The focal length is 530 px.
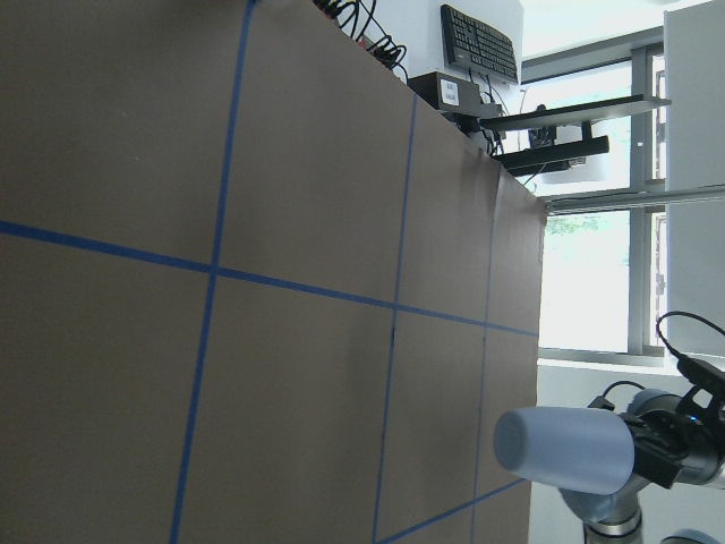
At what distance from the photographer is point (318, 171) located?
0.750m

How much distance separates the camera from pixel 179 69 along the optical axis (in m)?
0.566

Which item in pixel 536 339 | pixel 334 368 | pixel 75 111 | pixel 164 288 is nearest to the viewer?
pixel 75 111

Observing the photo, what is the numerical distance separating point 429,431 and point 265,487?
16.80 inches

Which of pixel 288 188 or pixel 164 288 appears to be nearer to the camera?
pixel 164 288

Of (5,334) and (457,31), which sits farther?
(457,31)

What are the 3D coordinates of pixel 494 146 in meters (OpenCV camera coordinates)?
(0.343, -0.332, 1.369)

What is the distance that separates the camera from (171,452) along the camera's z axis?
55.6cm

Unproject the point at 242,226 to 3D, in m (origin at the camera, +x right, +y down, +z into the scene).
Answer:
(-0.145, -0.058, 0.636)

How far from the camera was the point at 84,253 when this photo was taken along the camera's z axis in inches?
19.07

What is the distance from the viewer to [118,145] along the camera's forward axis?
1.675ft

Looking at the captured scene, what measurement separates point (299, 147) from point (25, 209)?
1.175 feet

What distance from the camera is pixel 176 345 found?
562 millimetres

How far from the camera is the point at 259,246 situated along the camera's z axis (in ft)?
2.164

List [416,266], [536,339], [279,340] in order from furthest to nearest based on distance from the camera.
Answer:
[536,339] → [416,266] → [279,340]

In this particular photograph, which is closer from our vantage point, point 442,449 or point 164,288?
point 164,288

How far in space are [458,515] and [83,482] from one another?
832mm

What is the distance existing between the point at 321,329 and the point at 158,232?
0.285 metres

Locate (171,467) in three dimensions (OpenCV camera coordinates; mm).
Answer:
(-202, 205, 556)

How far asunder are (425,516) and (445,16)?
3.672 feet

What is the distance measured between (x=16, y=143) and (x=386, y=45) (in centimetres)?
71.9

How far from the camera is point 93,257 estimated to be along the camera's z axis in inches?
19.33

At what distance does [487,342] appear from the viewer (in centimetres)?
123.4
